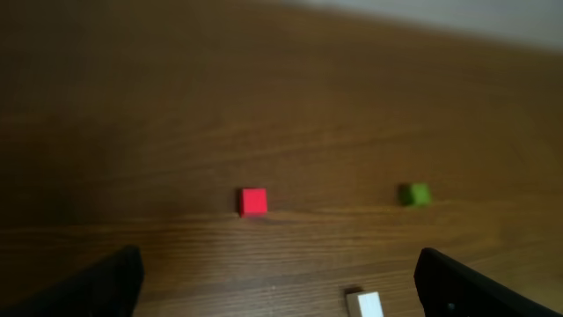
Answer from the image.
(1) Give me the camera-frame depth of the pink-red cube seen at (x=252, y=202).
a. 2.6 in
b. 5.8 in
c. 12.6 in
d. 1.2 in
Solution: c
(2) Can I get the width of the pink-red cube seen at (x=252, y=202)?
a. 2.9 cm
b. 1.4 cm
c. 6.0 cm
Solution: a
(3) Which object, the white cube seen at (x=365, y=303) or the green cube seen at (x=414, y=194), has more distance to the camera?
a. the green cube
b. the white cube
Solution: a
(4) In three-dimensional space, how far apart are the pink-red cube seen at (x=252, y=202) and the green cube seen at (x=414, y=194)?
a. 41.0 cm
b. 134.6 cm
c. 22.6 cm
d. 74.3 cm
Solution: c
